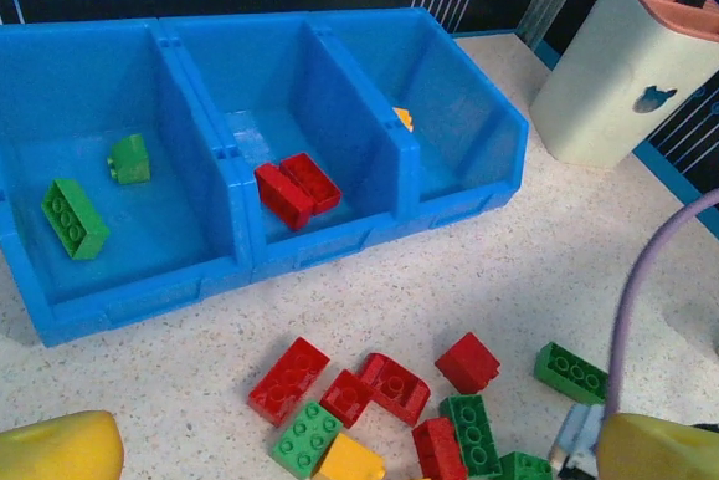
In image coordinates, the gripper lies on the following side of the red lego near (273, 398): right.
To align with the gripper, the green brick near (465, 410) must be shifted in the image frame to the left.
